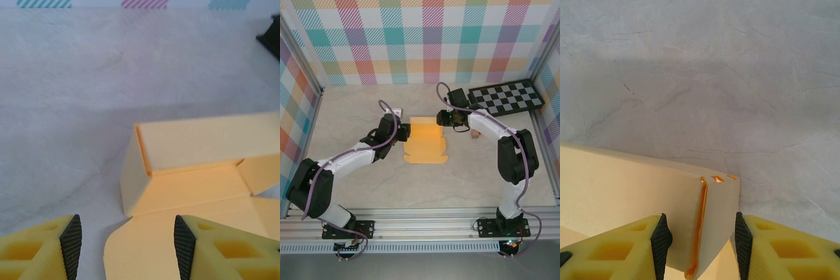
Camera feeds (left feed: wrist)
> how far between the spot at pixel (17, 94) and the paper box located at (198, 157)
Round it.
24 cm
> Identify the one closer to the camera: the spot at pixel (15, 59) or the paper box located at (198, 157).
The paper box located at (198, 157), by the look of it.
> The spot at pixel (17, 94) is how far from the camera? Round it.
Around 28 cm.
